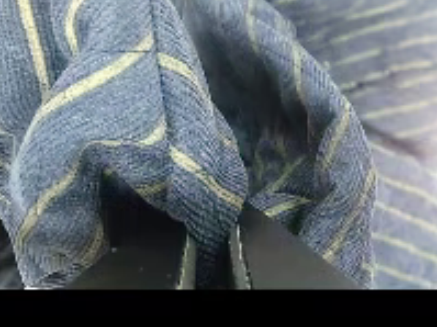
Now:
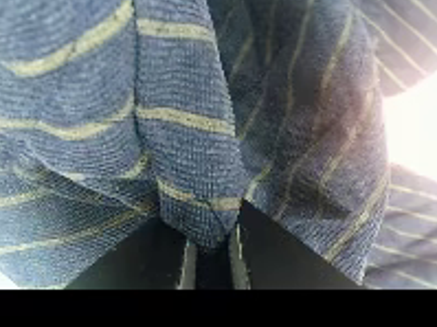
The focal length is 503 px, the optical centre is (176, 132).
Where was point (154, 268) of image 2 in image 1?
on the gripper
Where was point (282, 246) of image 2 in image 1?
on the gripper
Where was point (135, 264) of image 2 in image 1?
on the gripper
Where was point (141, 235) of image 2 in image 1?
on the gripper
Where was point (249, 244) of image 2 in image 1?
on the gripper
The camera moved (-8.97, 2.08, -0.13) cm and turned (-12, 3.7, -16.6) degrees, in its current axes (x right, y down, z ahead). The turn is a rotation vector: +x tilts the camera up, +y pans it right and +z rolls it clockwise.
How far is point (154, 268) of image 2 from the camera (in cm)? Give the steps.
Match in image 1: it moves with the camera, so can't triangulate
Depth ≈ 11.2 cm
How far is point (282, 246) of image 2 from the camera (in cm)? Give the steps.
Match in image 1: it moves with the camera, so can't triangulate
Depth ≈ 12.3 cm
